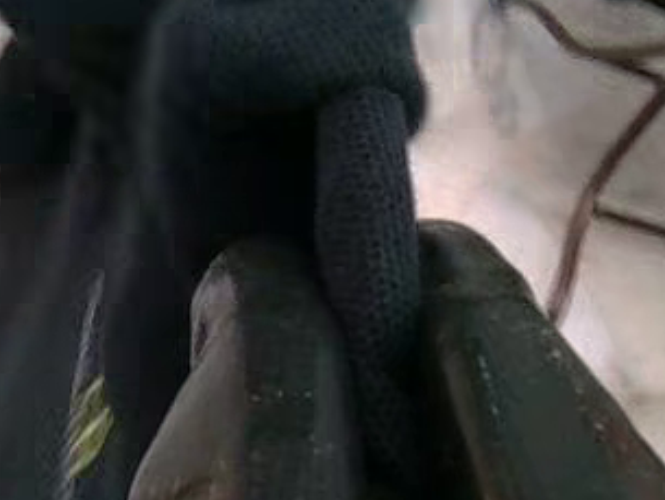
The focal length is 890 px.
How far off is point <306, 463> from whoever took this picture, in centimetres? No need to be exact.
roughly 6 cm

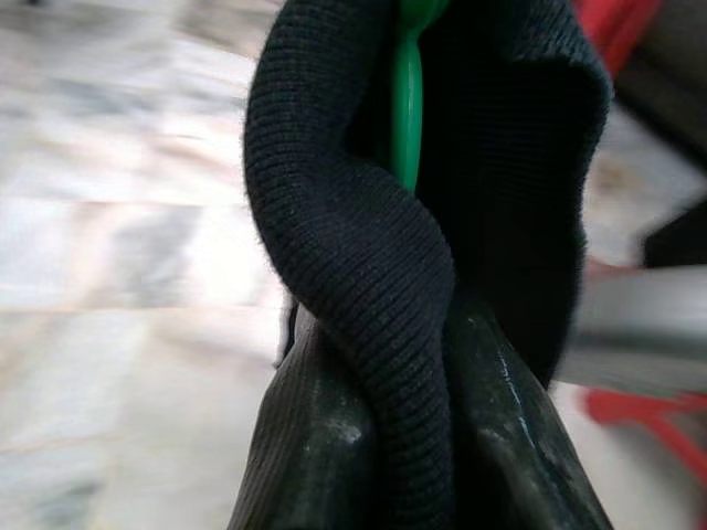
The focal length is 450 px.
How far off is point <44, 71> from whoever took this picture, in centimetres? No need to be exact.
roughly 101 cm

